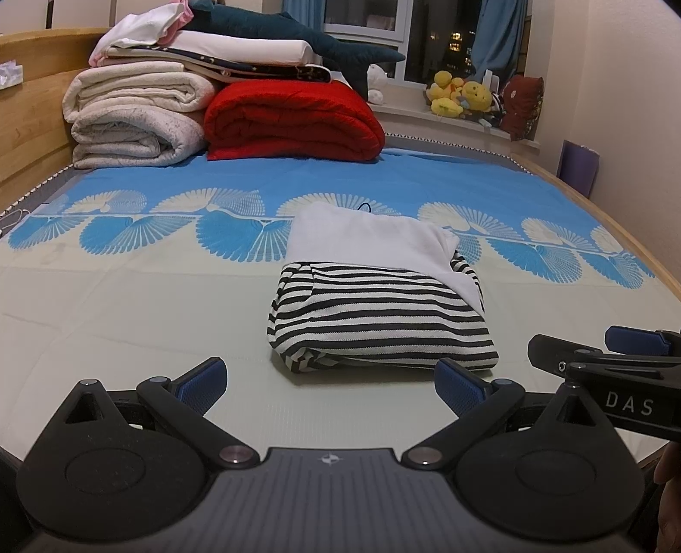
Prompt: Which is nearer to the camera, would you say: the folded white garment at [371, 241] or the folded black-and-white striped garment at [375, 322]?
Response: the folded black-and-white striped garment

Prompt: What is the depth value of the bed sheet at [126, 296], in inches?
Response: 15.7 in

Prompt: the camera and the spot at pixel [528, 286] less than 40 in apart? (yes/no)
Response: yes

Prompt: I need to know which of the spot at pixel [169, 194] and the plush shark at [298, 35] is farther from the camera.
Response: the plush shark at [298, 35]

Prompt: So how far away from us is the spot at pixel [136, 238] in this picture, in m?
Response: 0.527 m

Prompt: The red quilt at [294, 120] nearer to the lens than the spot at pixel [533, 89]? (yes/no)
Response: yes

